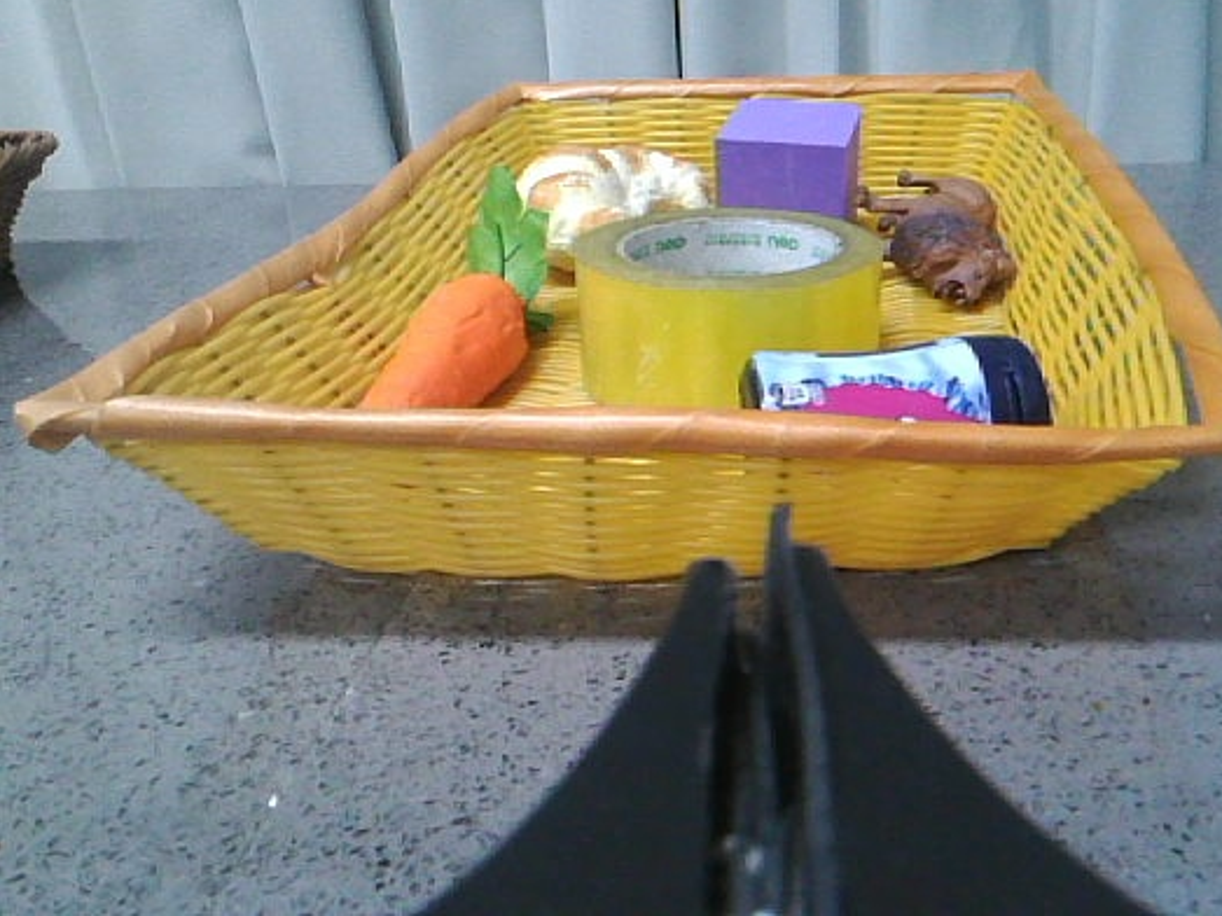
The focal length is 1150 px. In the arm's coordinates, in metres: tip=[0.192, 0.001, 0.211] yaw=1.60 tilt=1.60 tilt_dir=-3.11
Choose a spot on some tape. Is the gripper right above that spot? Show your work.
Tape: pixel (685, 290)
Going straight down, the gripper lands: below the picture
Gap right in the picture ≈ -0.026 m
Gap up in the picture ≈ 0.249 m
Picture right, in the arm's axes = (cos(yaw), sin(yaw)) = (cos(1.60), sin(1.60)) = (-0.029, 1.000)
Picture up, in the arm's axes = (-sin(yaw), cos(yaw)) = (-1.000, -0.029)
Move = gap right × picture right + gap up × picture up = -0.026 × (-0.029, 1.000) + 0.249 × (-1.000, -0.029) = (-0.248, -0.033) m
Target = tip + move = (0.192, 0.001) + (-0.248, -0.033) = (-0.056, -0.032) m
Distance to move = √((-0.248)² + (-0.033)²) = 0.250 m
Lined up (within 0.02 m)? 0.250 ≥ 0.02, so no
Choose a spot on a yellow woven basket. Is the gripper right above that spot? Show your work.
Yellow woven basket: pixel (702, 494)
Going straight down, the gripper lands: below the picture
Gap right in the picture ≈ -0.018 m
Gap up in the picture ≈ 0.145 m
Picture right, in the arm's axes = (cos(yaw), sin(yaw)) = (cos(1.60), sin(1.60)) = (-0.029, 1.000)
Picture up, in the arm's axes = (-sin(yaw), cos(yaw)) = (-1.000, -0.029)
Move = gap right × picture right + gap up × picture up = -0.018 × (-0.029, 1.000) + 0.145 × (-1.000, -0.029) = (-0.144, -0.022) m
Target = tip + move = (0.192, 0.001) + (-0.144, -0.022) = (0.048, -0.021) m
Distance to move = √((-0.144)² + (-0.022)²) = 0.146 m
Lined up (within 0.02 m)? 0.146 ≥ 0.02, so no
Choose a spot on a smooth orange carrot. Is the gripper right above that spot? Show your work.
Smooth orange carrot: pixel (461, 344)
Going straight down, the gripper lands: below the picture
Gap right in the picture ≈ -0.105 m
Gap up in the picture ≈ 0.268 m
Picture right, in the arm's axes = (cos(yaw), sin(yaw)) = (cos(1.60), sin(1.60)) = (-0.029, 1.000)
Picture up, in the arm's axes = (-sin(yaw), cos(yaw)) = (-1.000, -0.029)
Move = gap right × picture right + gap up × picture up = -0.105 × (-0.029, 1.000) + 0.268 × (-1.000, -0.029) = (-0.265, -0.113) m
Target = tip + move = (0.192, 0.001) + (-0.265, -0.113) = (-0.073, -0.112) m
Distance to move = √((-0.265)² + (-0.113)²) = 0.288 m
Lined up (within 0.02 m)? 0.288 ≥ 0.02, so no
